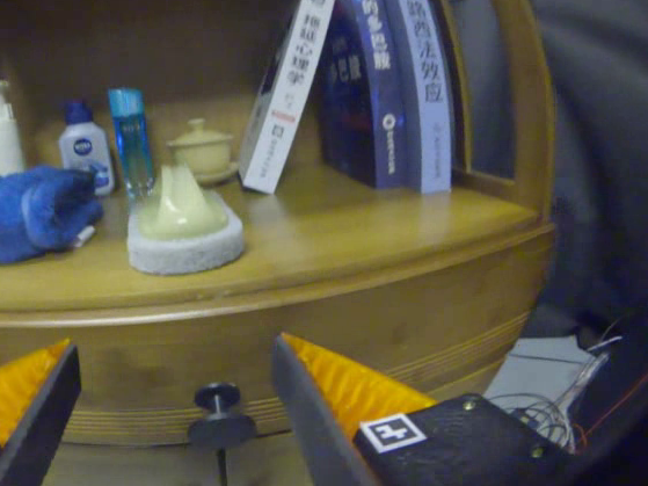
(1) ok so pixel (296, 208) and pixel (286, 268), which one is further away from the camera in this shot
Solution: pixel (296, 208)
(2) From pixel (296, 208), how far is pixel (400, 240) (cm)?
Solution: 10.8
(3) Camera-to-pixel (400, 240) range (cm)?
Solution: 25.2
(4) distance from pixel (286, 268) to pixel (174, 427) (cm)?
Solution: 13.9
